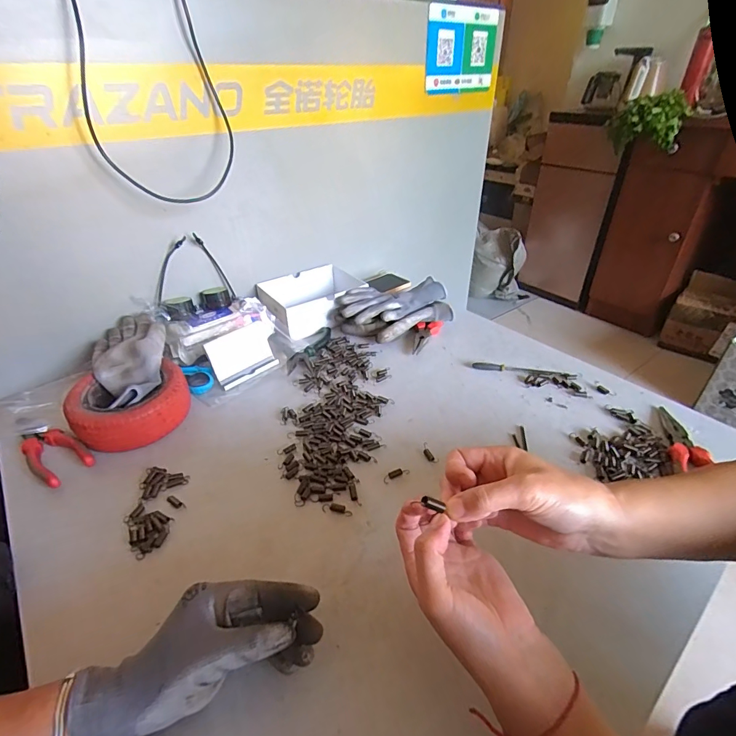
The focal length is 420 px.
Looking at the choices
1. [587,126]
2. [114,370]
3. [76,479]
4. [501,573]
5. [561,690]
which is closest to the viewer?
[561,690]

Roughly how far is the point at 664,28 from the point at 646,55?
0.257 ft

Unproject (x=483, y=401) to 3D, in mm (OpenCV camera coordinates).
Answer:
(175, 51, 632)

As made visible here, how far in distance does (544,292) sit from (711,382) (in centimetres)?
79.8

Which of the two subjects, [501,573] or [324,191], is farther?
[324,191]

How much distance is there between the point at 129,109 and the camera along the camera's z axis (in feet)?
1.806

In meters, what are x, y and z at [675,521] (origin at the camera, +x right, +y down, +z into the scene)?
(0.221, 0.110, 0.299)

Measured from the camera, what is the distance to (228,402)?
64.1cm

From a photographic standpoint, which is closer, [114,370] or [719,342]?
[114,370]

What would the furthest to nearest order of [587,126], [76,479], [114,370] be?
1. [587,126]
2. [114,370]
3. [76,479]

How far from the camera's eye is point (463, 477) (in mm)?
317

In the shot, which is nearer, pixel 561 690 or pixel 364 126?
pixel 561 690

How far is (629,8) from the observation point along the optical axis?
48.45 inches

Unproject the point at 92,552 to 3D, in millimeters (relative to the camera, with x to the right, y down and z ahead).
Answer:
(-289, 194, 436)

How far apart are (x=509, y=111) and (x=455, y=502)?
1984mm

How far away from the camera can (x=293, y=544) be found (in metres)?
0.446

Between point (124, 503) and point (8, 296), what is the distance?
1.131 feet

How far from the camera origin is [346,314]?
0.747m

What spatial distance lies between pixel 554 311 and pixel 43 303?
1.687 meters

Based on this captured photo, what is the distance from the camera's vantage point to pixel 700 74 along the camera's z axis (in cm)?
117.9

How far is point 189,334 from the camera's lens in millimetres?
687

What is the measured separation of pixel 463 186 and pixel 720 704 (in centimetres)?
100.1

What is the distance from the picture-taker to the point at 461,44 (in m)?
0.812
